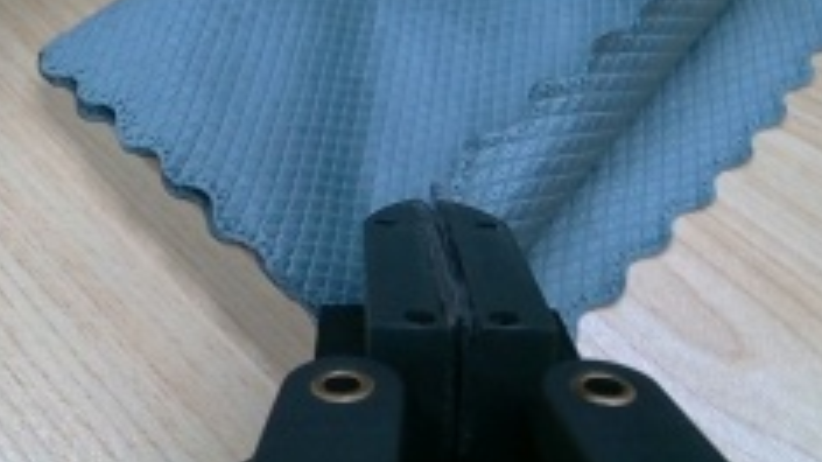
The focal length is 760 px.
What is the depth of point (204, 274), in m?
0.129
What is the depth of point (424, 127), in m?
0.138
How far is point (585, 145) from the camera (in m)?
0.131
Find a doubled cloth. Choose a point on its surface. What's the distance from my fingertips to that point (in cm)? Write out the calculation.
Where the fingertips would meet: pixel (426, 285), depth ≈ 11.2 cm
Doubled cloth: pixel (508, 22), depth ≈ 16.1 cm
Forward = object depth − fingertip depth = 16.1 − 11.2 = 4.9 cm
Right of the fingertips ≈ 2.2 cm
Down from the fingertips ≈ -5.3 cm
Straight-line distance = √(forward² + right² + down²) = √(4.9² + 2.2² + (-5.3)²) = 7.5 cm
